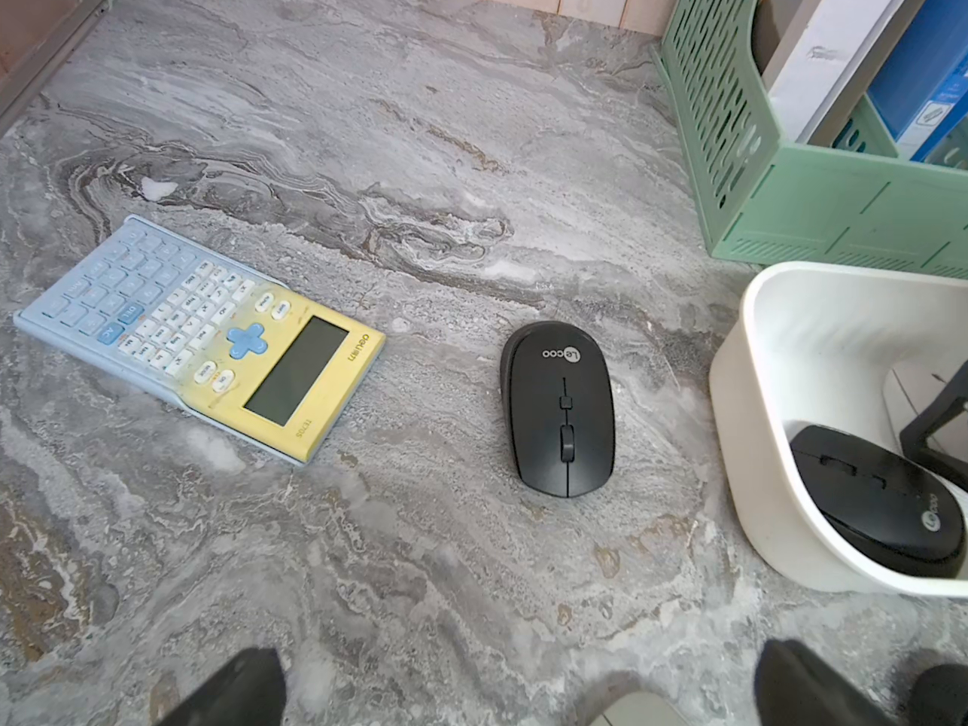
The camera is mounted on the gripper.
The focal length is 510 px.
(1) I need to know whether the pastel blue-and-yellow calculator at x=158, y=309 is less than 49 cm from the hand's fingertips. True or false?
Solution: true
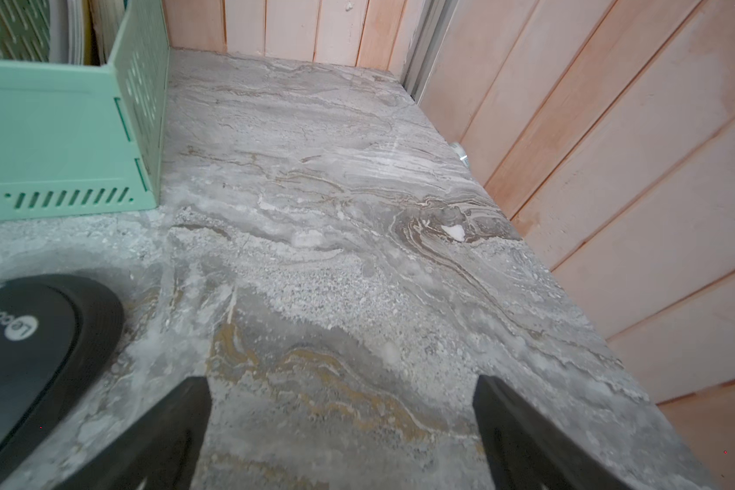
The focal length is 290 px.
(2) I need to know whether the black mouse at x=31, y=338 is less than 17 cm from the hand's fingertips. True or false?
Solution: true
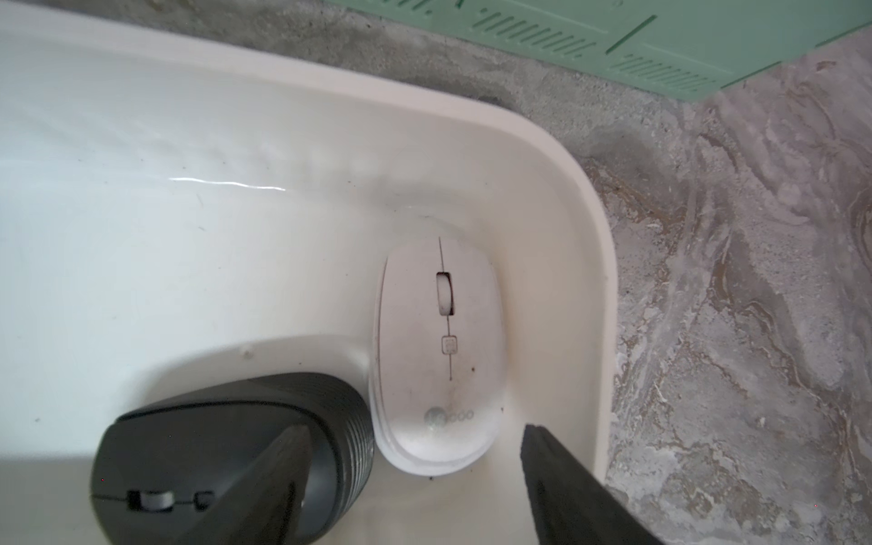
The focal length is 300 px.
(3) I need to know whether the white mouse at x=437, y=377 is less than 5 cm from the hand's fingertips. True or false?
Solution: true
